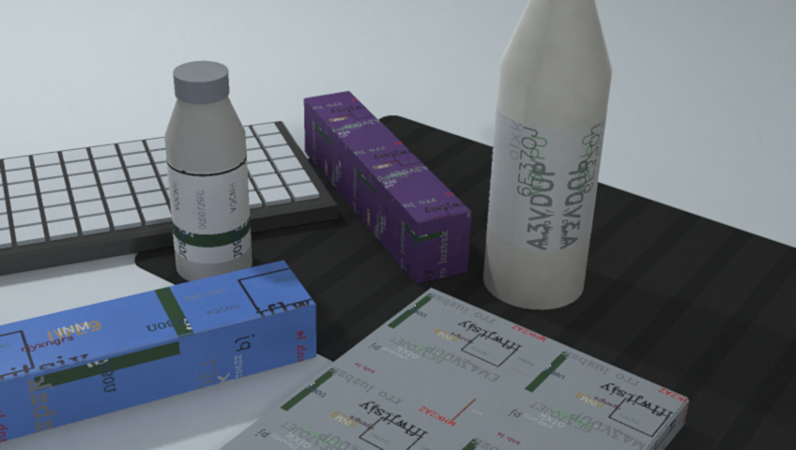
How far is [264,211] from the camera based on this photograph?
0.70 metres

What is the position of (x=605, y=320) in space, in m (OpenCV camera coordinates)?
(0.118, 0.054, 0.634)

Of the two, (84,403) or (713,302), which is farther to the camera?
(713,302)

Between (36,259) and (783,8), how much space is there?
0.78m

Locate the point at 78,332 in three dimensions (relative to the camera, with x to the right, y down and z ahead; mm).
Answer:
(-158, 53, 551)

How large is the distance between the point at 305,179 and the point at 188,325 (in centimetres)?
19.8

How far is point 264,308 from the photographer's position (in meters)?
0.57

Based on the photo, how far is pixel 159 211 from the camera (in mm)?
693

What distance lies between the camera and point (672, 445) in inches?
21.43

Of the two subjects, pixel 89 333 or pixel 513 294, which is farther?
pixel 513 294

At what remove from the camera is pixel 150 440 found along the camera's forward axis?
54.1cm

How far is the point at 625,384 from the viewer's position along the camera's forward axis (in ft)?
1.83

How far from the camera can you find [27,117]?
84.5cm

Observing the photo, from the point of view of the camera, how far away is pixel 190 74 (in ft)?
1.99

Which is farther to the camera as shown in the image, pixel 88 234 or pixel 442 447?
pixel 88 234

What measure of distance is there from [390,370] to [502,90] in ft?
0.53

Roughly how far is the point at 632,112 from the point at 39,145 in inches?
17.79

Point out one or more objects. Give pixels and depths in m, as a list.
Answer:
- bottle (207, 174): 0.617 m
